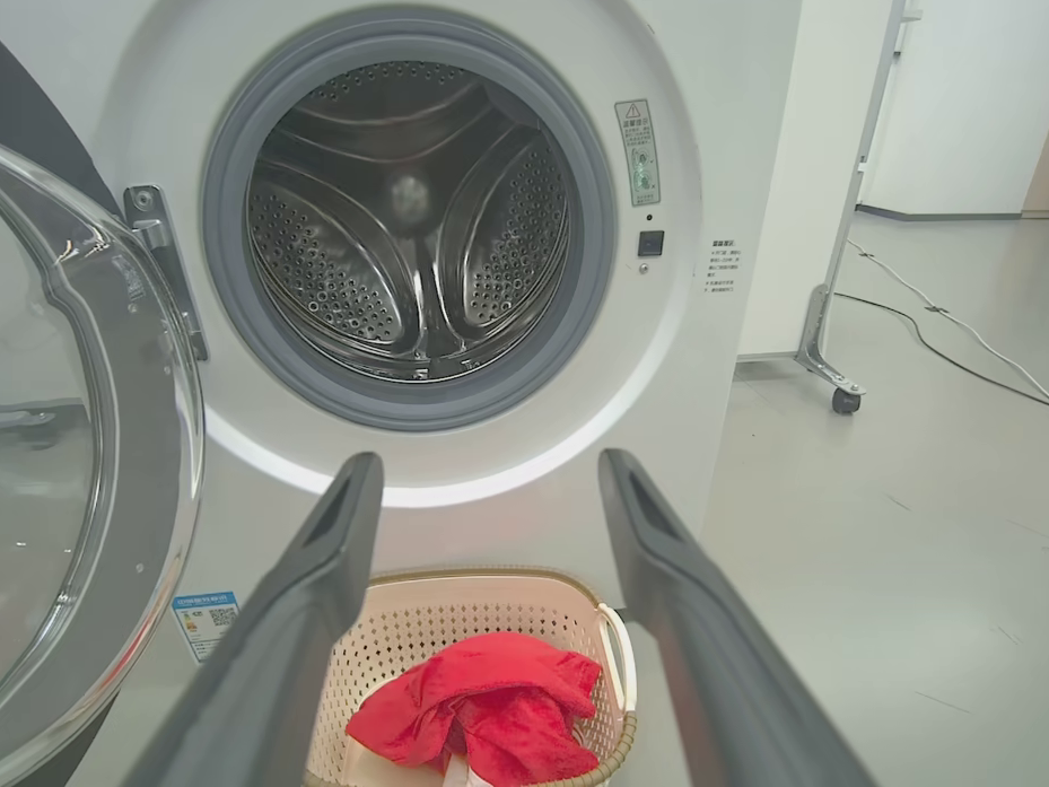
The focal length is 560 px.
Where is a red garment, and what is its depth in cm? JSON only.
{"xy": [488, 704], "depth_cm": 43.2}
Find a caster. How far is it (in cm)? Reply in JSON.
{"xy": [845, 401], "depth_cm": 109.7}
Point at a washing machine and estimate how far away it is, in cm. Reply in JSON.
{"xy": [223, 229], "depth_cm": 41.1}
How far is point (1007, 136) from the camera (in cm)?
257.8
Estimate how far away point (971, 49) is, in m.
2.379
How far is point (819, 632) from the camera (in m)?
0.635
